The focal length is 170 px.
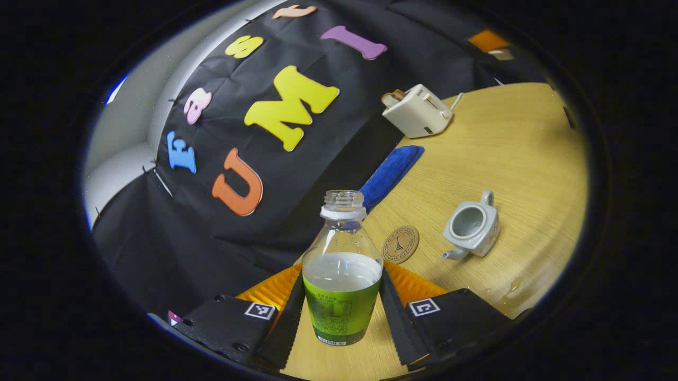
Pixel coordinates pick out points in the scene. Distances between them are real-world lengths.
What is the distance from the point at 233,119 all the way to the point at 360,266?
74.8 cm

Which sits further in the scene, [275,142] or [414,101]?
[275,142]

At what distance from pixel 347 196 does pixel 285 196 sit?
0.585 meters

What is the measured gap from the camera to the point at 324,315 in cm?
9.3

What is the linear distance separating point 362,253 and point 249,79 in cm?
79.4

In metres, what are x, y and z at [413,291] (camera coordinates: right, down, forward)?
(0.044, 0.066, 0.078)

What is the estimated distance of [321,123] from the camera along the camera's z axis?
543 mm

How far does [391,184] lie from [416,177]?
76mm

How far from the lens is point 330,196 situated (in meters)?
0.102

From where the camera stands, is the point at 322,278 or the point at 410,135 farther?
the point at 410,135

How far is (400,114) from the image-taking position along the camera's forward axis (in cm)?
42.4

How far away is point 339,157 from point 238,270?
2.593 feet

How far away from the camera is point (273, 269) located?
780 mm

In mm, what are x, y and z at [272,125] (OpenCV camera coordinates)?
(-245, -288, 545)

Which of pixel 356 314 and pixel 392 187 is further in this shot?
pixel 392 187

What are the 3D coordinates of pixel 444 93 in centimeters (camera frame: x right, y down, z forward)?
(40.4, -44.0, 44.5)

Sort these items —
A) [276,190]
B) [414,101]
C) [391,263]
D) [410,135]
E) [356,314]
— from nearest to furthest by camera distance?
[356,314], [391,263], [414,101], [410,135], [276,190]

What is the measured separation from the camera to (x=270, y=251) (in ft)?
2.502

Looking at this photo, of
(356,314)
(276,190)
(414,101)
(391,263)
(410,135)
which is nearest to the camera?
(356,314)

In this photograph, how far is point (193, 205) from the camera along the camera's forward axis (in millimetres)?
666

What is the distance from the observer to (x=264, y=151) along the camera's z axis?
1.918 feet

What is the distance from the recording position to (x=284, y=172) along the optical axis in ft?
1.997

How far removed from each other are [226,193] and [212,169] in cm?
15.2
